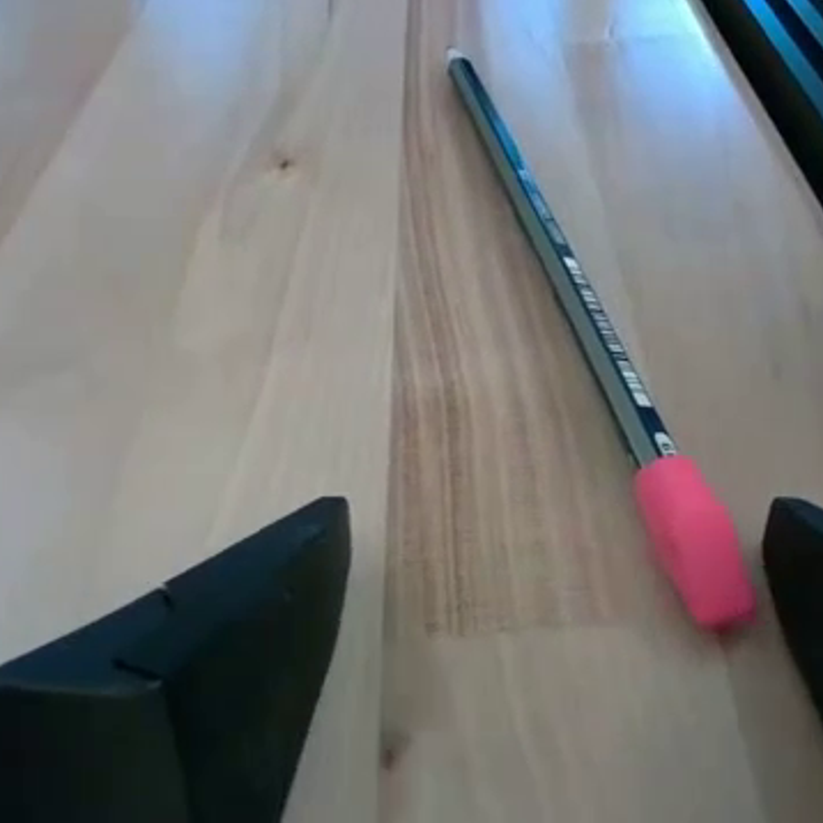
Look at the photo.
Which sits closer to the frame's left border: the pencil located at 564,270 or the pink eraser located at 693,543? the pencil
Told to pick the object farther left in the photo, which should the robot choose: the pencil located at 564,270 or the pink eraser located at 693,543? the pencil
